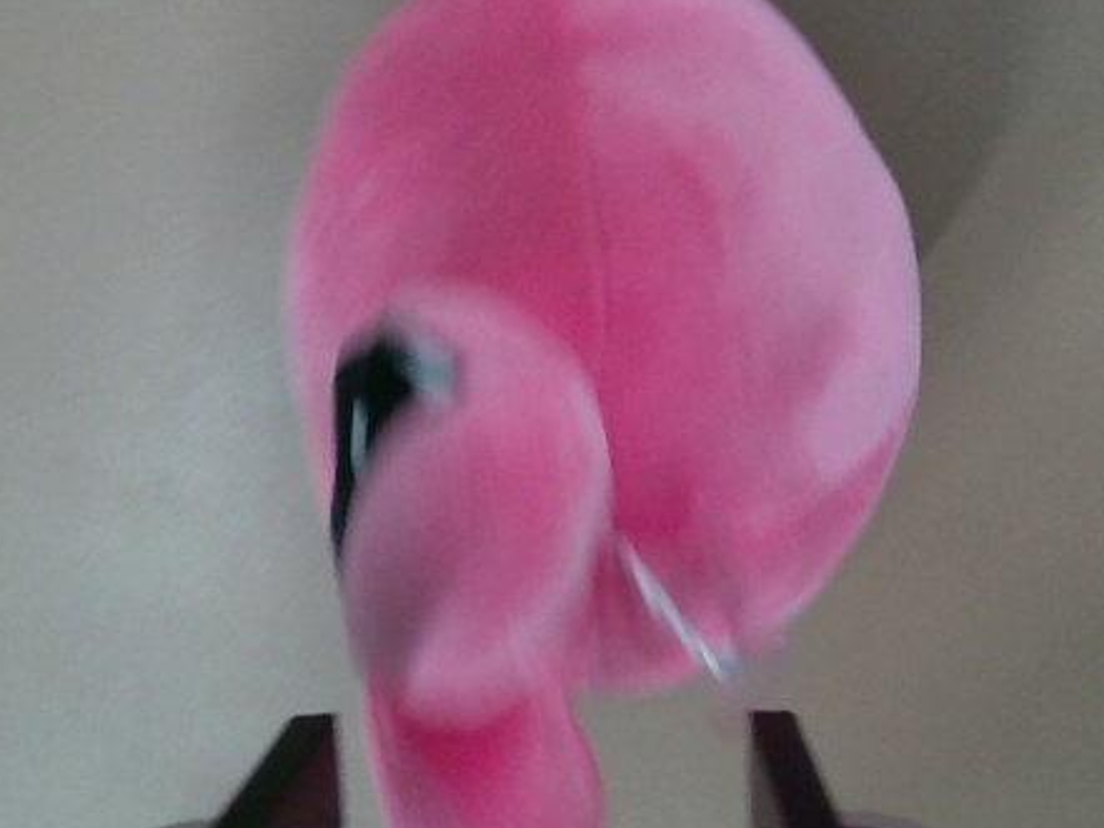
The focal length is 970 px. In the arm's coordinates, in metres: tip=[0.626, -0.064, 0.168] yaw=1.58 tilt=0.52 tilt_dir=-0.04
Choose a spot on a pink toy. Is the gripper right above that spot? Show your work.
Pink toy: at (604, 268)
Spot straight below the gripper: (547, 685)
Offset right in the picture ~ 0.010 m
Offset up in the picture ~ 0.057 m
Picture right, in the arm's axes = (cos(yaw), sin(yaw)) = (cos(1.58), sin(1.58)) = (-0.009, 1.000)
Picture up, in the arm's axes = (-sin(yaw), cos(yaw)) = (-1.000, -0.009)
Move = offset right * picture right + offset up * picture up = 0.010 * (-0.009, 1.000) + 0.057 * (-1.000, -0.009) = (-0.057, 0.009) m
Goal = tip + move = (0.626, -0.064) + (-0.057, 0.009) = (0.569, -0.055) m
Distance to move = sqrt((-0.057)**2 + 0.009**2) = 0.058 m
Lined up (within 0.02 m)? 0.058 >= 0.02, so no
